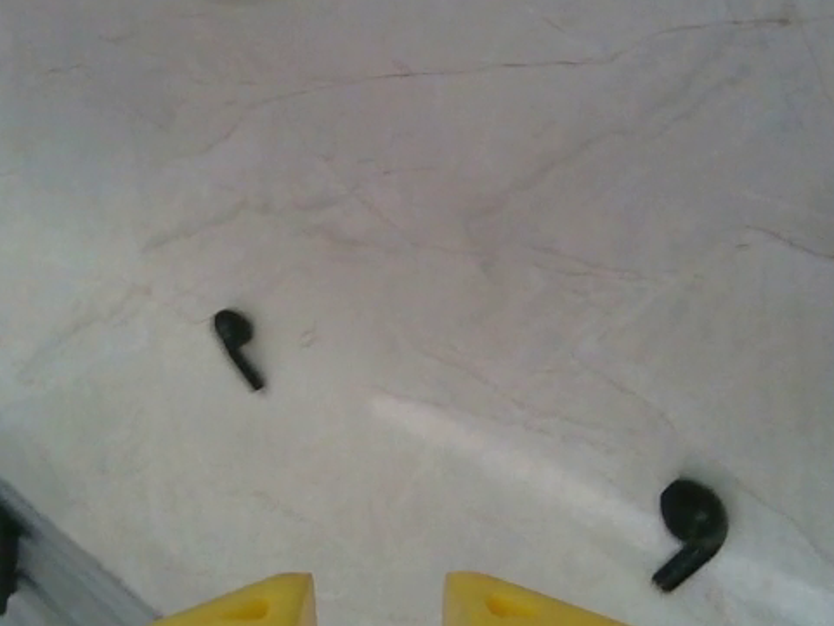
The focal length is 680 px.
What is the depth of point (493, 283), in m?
0.197
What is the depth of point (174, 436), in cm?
29.3
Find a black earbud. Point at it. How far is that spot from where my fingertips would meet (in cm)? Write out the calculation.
Where the fingertips would meet: at (377, 607), depth ≈ 9.3 cm
Black earbud: at (692, 512), depth ≈ 16.8 cm
Ahead = object depth - fingertip depth = 16.8 - 9.3 = 7.5 cm
Right of the fingertips ≈ 7.9 cm
Down from the fingertips ≈ 0.5 cm
Distance = sqrt(ahead^2 + right^2 + down^2) = sqrt(7.5^2 + 7.9^2 + 0.5^2) = 10.9 cm
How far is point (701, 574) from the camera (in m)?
0.176
